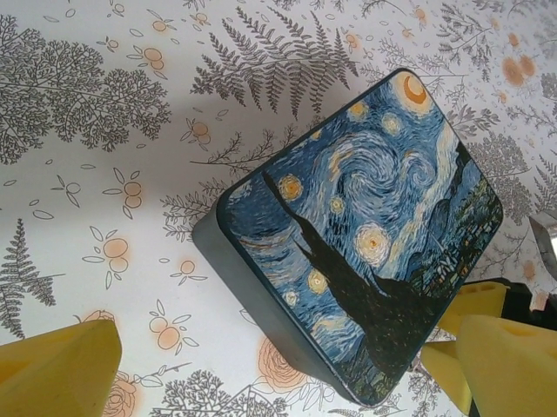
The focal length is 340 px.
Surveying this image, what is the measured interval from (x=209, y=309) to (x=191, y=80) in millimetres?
158

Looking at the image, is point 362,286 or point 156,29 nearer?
point 362,286

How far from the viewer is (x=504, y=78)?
0.415 m

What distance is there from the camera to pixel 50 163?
0.628ft

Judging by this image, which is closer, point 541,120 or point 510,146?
point 510,146

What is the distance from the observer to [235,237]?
150 mm

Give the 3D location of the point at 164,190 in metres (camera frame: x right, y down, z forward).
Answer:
(-0.074, -0.012, 0.215)

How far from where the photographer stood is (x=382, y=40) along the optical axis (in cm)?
33.4

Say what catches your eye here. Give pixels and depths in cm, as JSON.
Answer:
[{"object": "Starry Night-printed box", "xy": [365, 226], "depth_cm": 18.1}, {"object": "floral counter", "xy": [95, 174], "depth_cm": 20.0}]

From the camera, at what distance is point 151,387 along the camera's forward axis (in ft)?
0.621

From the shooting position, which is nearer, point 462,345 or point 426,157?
point 462,345

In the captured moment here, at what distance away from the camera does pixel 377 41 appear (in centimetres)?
33.1

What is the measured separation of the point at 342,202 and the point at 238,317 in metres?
0.102

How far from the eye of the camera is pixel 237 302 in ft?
0.720

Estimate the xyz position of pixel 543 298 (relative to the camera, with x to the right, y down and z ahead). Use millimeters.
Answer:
(276, 94, 354)

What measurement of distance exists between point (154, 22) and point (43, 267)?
6.96 inches

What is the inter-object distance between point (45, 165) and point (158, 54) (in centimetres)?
10.5

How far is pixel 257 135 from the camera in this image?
9.92 inches
